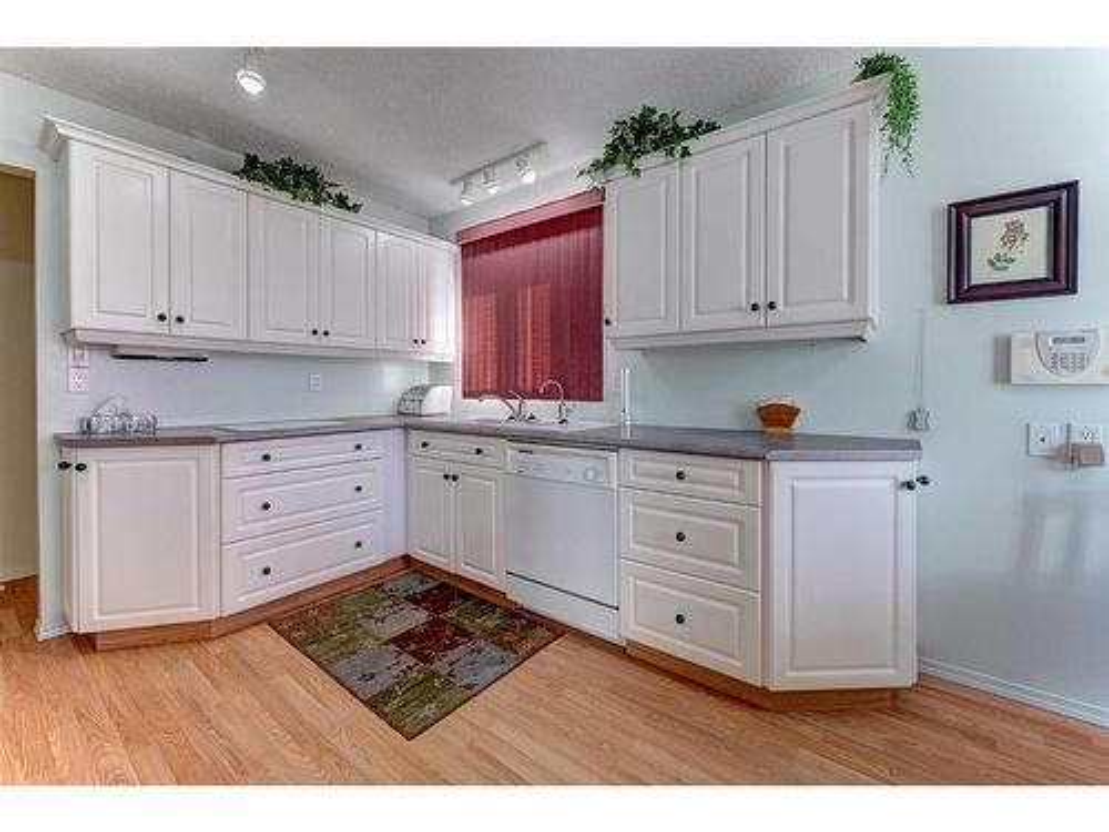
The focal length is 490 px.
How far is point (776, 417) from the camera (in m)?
2.189
